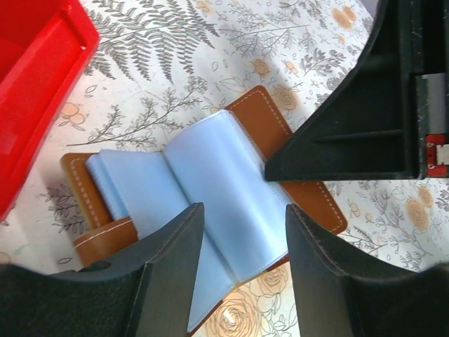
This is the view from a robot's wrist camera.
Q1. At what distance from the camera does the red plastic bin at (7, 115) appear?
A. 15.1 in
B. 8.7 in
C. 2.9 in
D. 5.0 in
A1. D

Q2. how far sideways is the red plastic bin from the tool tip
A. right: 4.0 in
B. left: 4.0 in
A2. B

